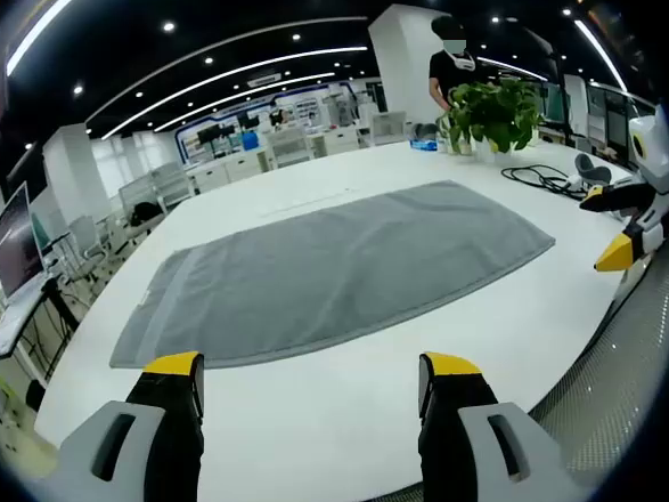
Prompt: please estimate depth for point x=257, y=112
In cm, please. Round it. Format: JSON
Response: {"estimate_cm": 540}

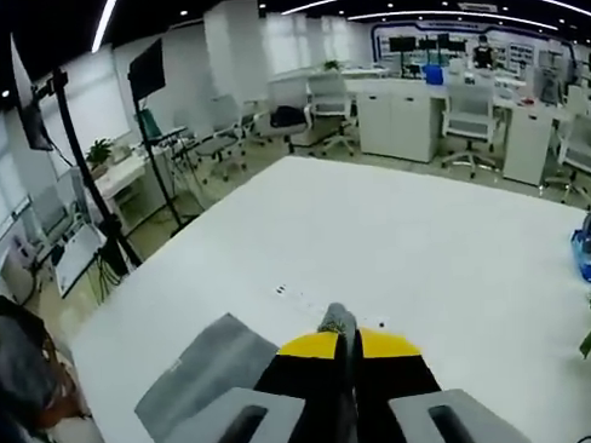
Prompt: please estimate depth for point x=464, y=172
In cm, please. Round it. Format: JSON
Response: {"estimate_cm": 212}

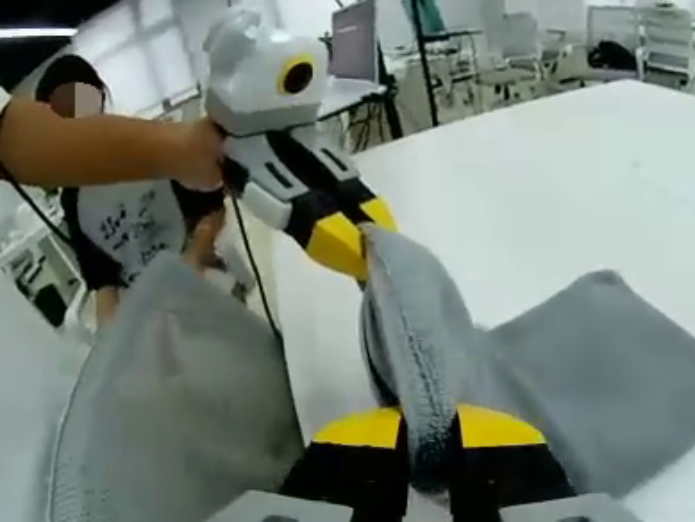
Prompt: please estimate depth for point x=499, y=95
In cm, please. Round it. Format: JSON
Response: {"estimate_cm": 302}

